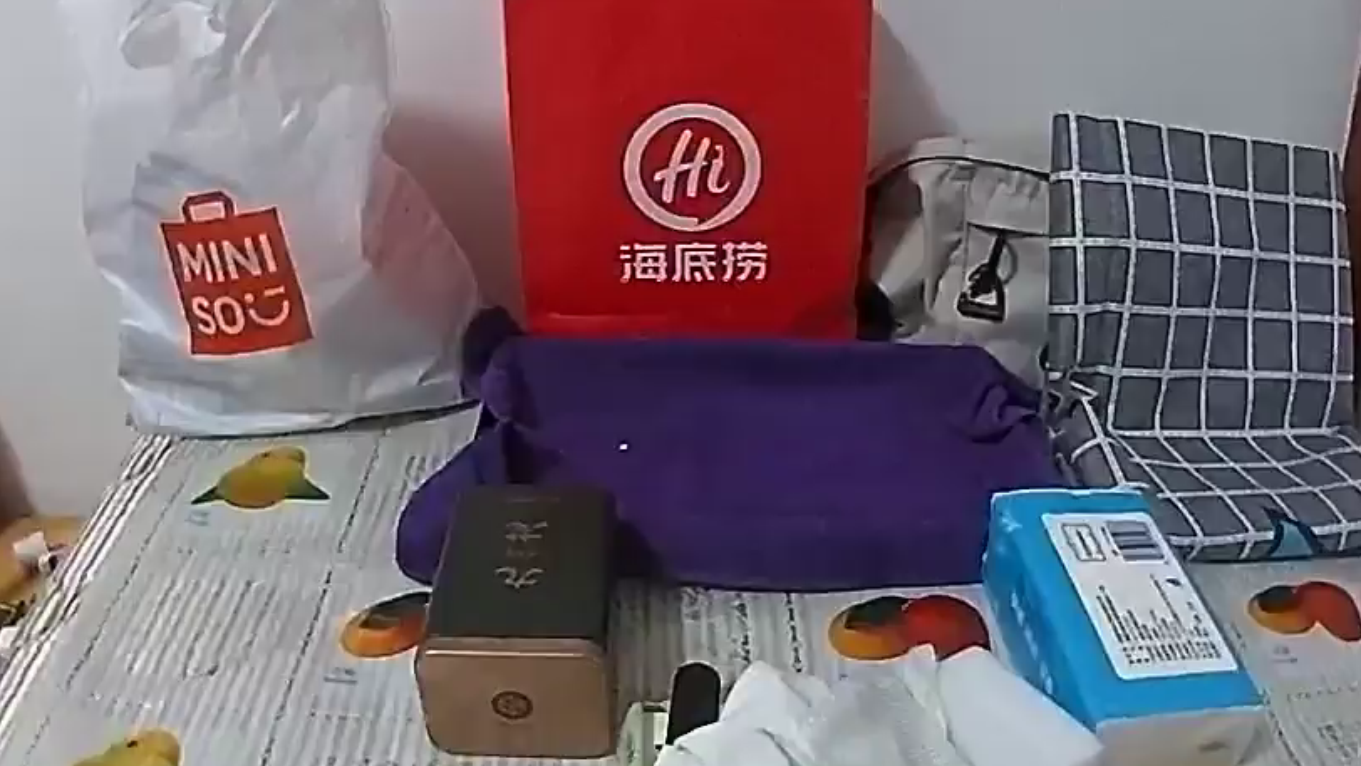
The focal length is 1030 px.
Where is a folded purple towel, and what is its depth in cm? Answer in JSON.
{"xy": [729, 456], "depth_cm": 63.4}
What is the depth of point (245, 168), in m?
0.52
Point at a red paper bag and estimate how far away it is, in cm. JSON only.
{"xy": [688, 163], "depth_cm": 62.6}
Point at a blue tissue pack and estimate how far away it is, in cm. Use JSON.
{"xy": [1123, 632], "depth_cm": 42.7}
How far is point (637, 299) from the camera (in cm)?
68.0
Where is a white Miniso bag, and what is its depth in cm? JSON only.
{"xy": [243, 213], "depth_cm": 53.5}
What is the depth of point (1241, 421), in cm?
65.7
